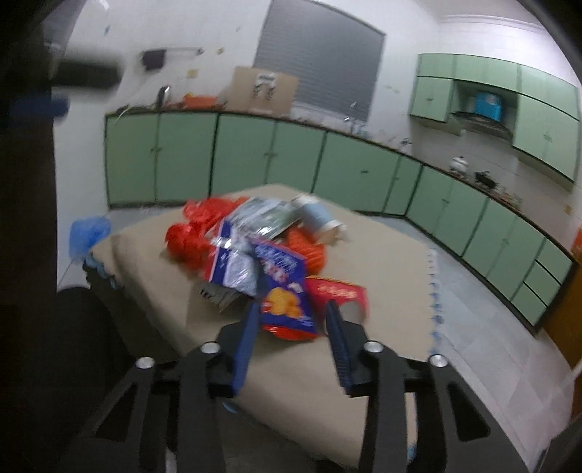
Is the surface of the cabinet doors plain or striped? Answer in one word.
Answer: Plain
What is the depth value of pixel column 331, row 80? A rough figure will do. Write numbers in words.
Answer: One hundred eighty-seven centimetres.
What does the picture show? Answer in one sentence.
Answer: A gripper with dark fingers faces a table holding a pile of colorful packets in a kitchen lined with green cabinets.
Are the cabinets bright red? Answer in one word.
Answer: No
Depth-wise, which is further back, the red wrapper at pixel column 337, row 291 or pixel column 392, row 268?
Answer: Pixel column 392, row 268.
